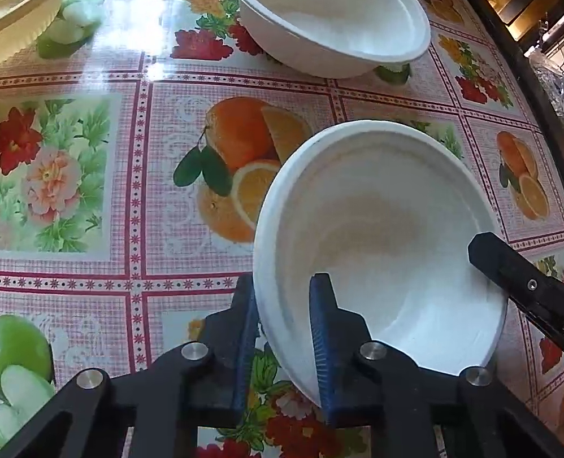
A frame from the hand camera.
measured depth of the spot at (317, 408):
15.1 cm
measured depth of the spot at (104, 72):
17.3 cm
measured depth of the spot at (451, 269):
16.9 cm
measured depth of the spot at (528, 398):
18.8 cm
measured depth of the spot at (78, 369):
13.0 cm
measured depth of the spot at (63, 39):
17.0 cm
